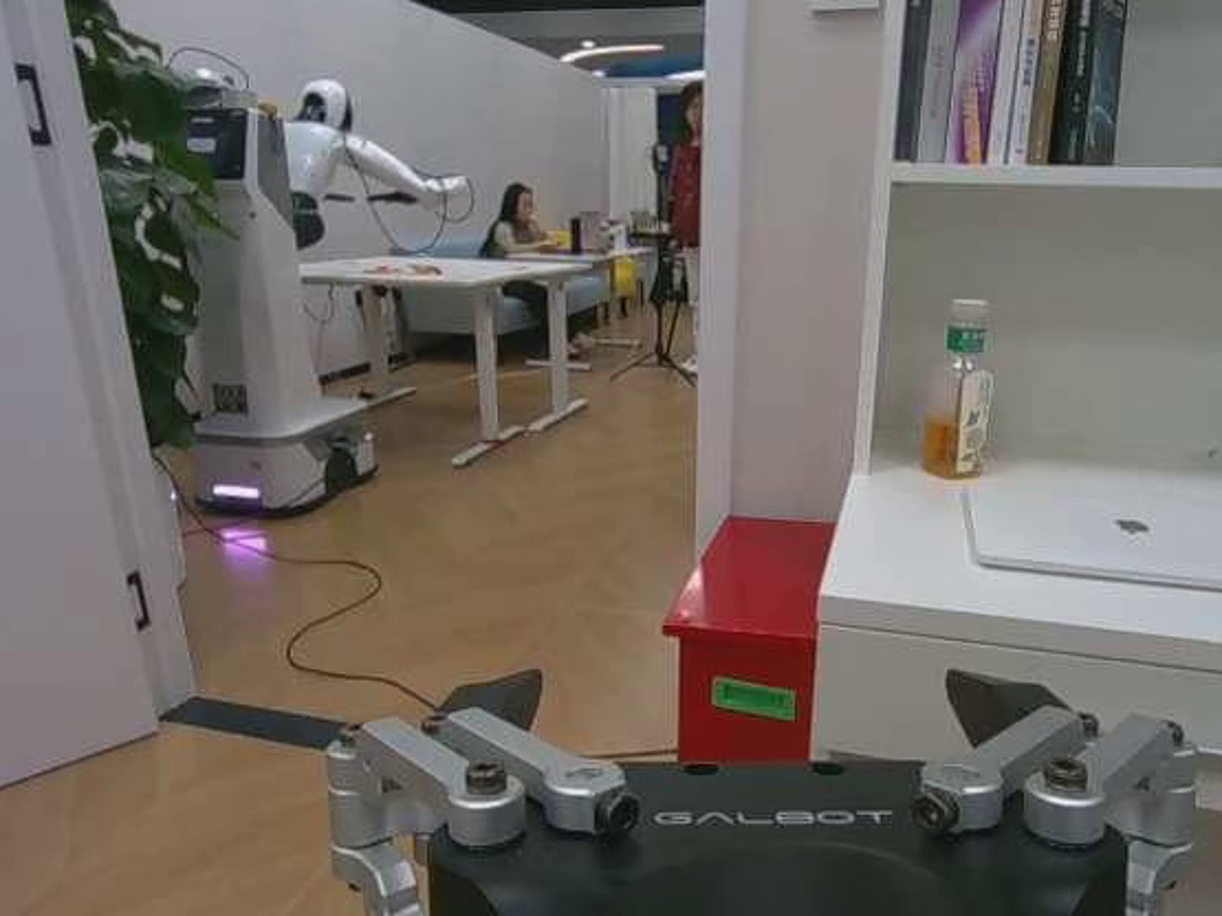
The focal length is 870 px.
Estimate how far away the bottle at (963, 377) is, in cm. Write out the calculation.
Real size ≈ 19.7 cm
Opposite edges: (949, 475), (974, 301)
Size in pixels = √((974 - 949)² + (475 - 301)²) = 176 px
Depth = focal length × real size / size in pixels = 870 × 19.7 / 176 = 97.4 cm
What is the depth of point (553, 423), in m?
4.122
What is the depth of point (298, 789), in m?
1.596
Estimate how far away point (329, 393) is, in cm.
452.6
